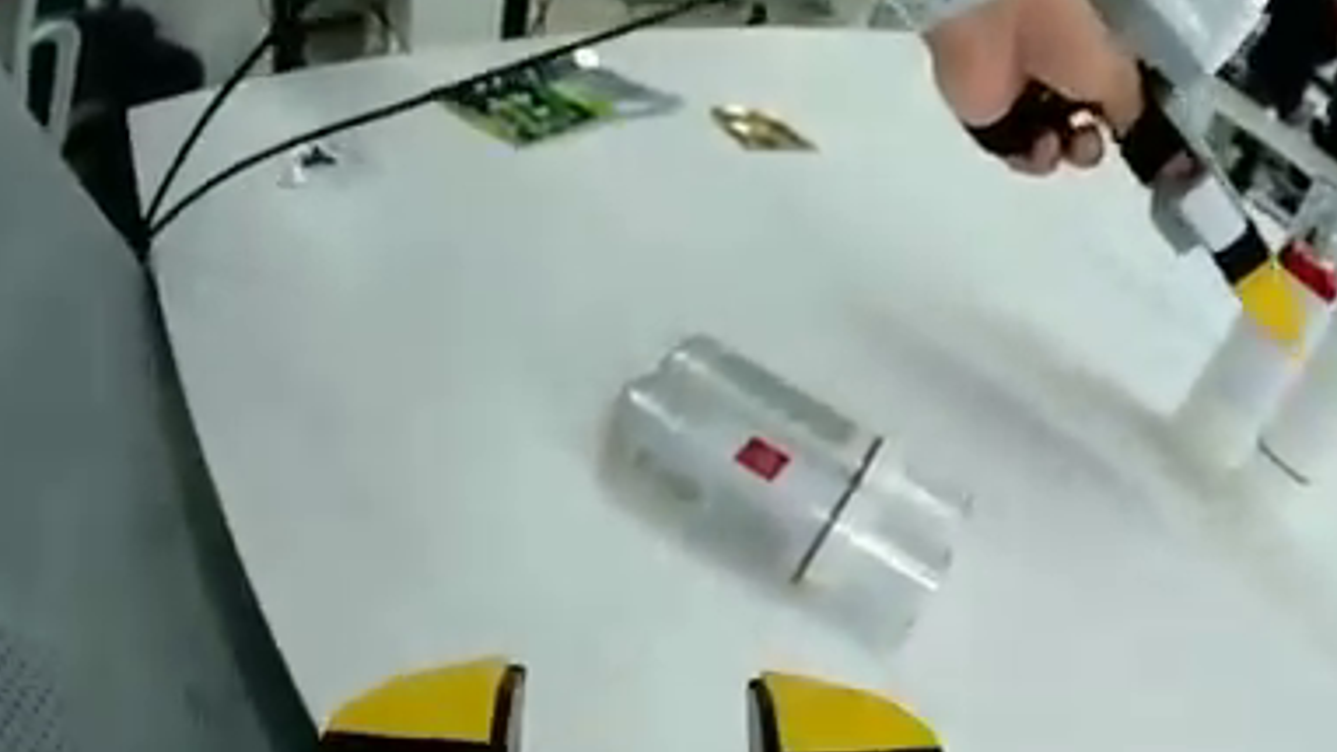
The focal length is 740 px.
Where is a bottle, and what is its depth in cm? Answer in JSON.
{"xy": [775, 480], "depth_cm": 22.2}
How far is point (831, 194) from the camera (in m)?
0.462
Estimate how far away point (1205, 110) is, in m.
1.648
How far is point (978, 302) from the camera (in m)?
0.387
